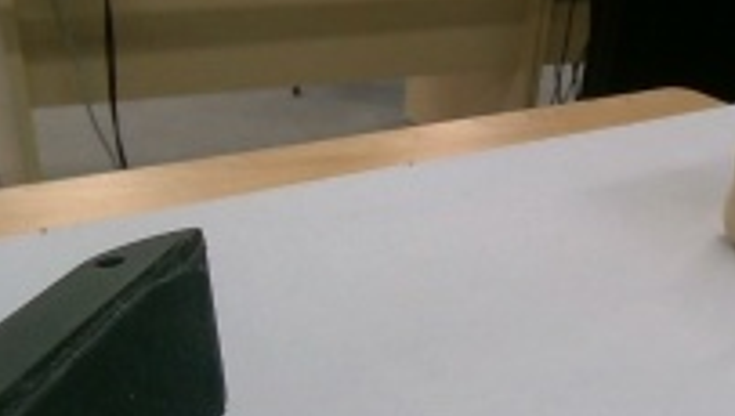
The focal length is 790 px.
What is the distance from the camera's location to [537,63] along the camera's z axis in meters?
2.019

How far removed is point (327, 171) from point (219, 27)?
121.8 cm

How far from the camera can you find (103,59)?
1.576 m

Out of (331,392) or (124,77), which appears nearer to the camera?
(331,392)

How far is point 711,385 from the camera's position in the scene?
294 millimetres

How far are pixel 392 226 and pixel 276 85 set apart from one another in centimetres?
140.3

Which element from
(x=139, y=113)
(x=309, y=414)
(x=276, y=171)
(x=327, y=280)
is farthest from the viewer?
(x=139, y=113)

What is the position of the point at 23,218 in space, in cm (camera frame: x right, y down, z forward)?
(-17.3, 0.7, 44.7)

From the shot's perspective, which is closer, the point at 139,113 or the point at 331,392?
the point at 331,392

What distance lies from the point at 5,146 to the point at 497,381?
166.1cm

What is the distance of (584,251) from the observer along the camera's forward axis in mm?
395

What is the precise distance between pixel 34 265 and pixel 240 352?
11.1cm

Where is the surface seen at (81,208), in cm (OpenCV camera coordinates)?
(-15.0, 0.1, 46.2)

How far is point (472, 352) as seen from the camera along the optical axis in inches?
12.35

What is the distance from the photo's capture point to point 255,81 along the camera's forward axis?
68.91 inches

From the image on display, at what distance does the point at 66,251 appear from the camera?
0.379 meters

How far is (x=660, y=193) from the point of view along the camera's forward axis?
46.6 cm

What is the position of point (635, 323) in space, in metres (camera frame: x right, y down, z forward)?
(0.120, 0.052, 0.335)

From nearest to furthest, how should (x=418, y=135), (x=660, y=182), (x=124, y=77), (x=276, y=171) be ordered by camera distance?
(x=660, y=182), (x=276, y=171), (x=418, y=135), (x=124, y=77)

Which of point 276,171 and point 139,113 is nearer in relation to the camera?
point 276,171

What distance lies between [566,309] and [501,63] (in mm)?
1753

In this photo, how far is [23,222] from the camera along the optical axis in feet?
1.458

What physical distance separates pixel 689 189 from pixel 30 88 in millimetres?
1353
